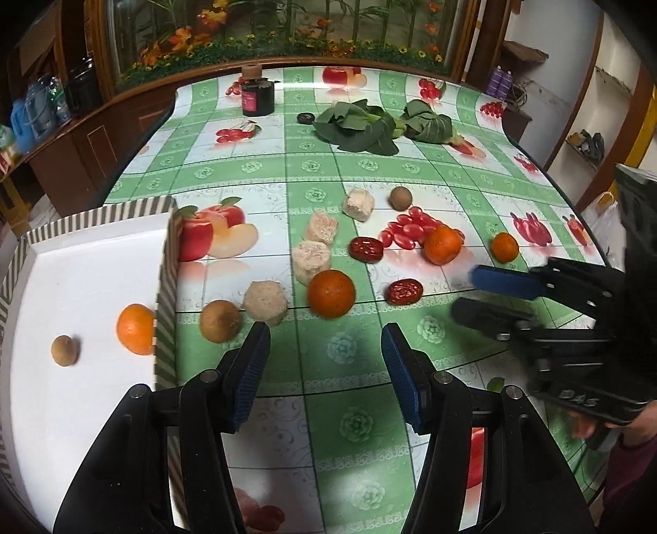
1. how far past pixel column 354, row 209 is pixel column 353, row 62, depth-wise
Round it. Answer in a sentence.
Pixel column 353, row 62 is more remote from the camera than pixel column 354, row 209 by 66 centimetres.
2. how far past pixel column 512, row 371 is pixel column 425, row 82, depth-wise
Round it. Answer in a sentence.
Pixel column 425, row 82 is more remote from the camera than pixel column 512, row 371 by 26 centimetres.
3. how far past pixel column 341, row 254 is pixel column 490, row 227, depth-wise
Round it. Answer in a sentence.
Pixel column 490, row 227 is more remote from the camera than pixel column 341, row 254 by 4 centimetres.
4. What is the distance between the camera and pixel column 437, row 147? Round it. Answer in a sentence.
Looking through the camera, pixel column 437, row 147 is about 35 centimetres away.
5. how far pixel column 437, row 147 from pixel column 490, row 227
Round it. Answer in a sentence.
From pixel column 437, row 147 to pixel column 490, row 227 it is 18 centimetres.
